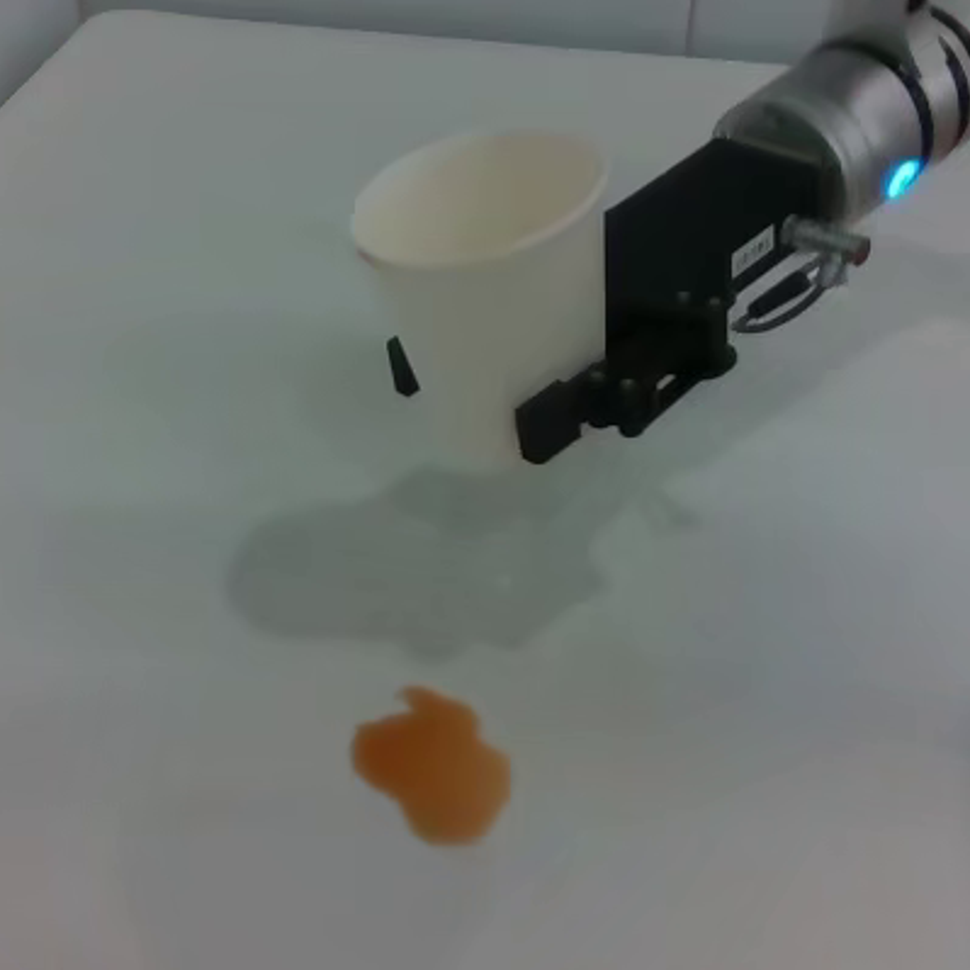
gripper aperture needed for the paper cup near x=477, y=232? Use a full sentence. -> For the paper cup near x=477, y=232, the width is 64 mm.
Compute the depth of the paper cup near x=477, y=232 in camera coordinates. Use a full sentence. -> The image puts the paper cup near x=477, y=232 at a depth of 441 mm.
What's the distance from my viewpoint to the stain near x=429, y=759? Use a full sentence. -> From the look of it, the stain near x=429, y=759 is 472 mm from the camera.
